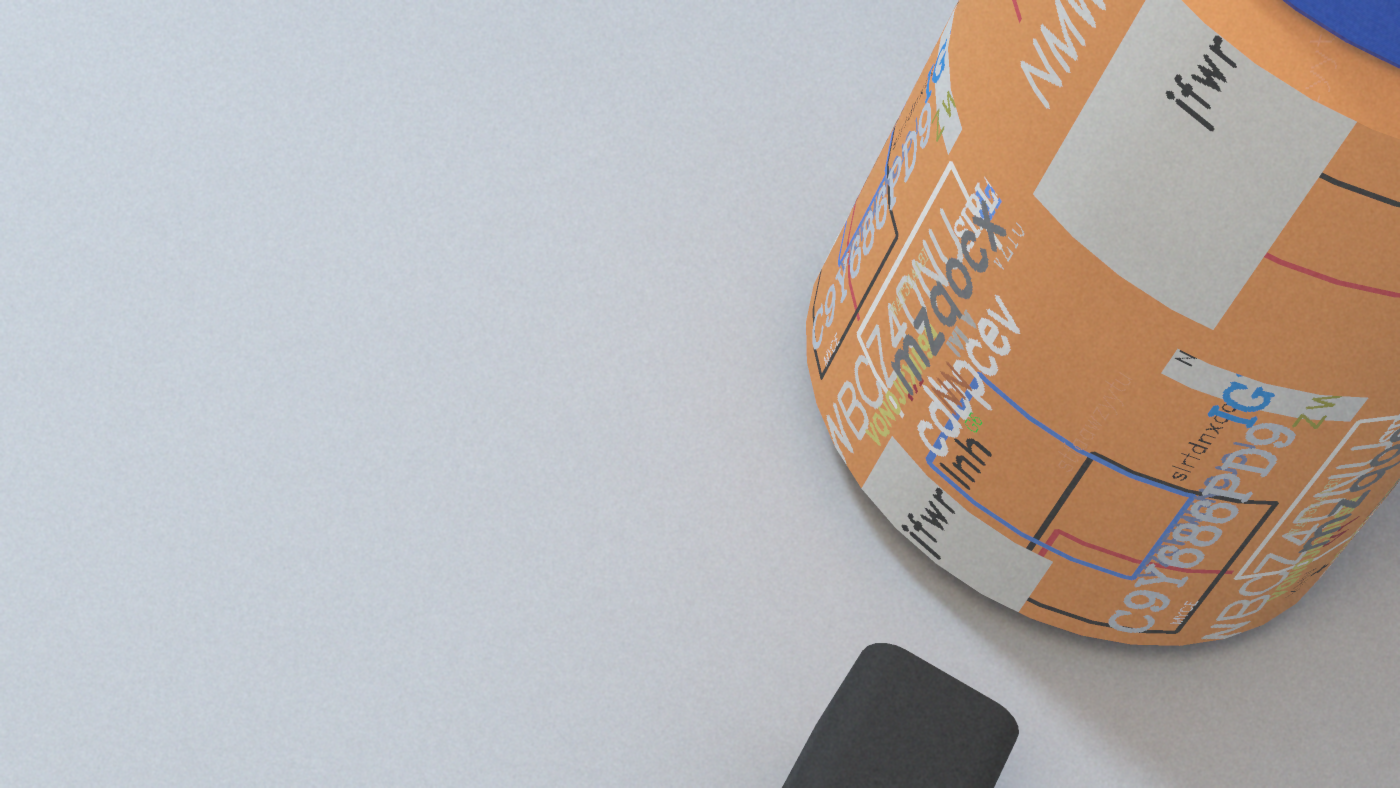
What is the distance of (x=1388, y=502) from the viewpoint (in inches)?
17.49

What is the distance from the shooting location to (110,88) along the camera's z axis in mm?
418

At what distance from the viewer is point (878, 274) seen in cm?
39.4

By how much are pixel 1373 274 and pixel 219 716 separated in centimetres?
15.1

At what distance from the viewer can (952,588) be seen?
0.408m

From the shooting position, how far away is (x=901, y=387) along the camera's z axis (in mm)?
392

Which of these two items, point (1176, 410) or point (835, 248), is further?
point (835, 248)

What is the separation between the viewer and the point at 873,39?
0.474 m

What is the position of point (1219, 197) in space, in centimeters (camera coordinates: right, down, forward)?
(6.1, -2.3, 34.0)

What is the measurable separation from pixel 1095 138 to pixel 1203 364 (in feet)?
0.107

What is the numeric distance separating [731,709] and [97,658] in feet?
0.273

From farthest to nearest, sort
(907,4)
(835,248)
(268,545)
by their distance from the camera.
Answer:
(907,4), (835,248), (268,545)

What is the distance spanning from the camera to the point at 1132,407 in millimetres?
367

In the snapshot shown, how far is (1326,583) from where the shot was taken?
16.93 inches

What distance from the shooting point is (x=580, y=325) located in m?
0.417

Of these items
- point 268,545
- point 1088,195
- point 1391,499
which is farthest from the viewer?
point 1391,499

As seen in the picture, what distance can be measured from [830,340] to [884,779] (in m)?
0.080

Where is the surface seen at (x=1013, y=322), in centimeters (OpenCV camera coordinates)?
(4.0, -0.9, 37.0)

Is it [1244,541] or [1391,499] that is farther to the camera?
[1391,499]

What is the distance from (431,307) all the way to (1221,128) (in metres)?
0.126

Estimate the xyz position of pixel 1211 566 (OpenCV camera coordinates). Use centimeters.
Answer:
(6.9, 2.3, 39.0)

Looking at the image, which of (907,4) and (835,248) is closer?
(835,248)
